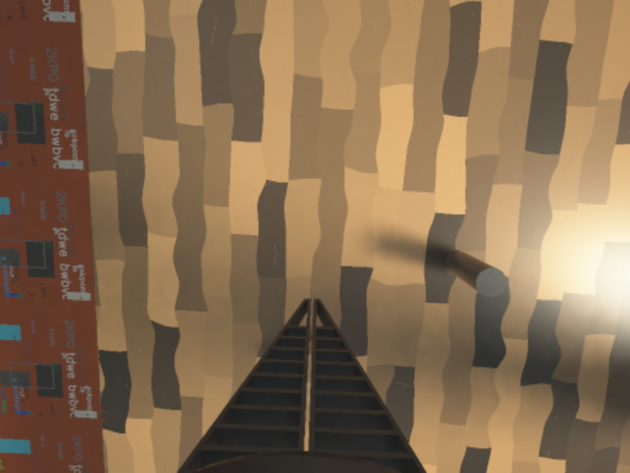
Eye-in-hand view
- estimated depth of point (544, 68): 0.282 m.
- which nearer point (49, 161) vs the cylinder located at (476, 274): The cylinder located at (476, 274).
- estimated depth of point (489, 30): 0.279 m.
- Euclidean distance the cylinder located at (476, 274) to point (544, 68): 0.177 m.
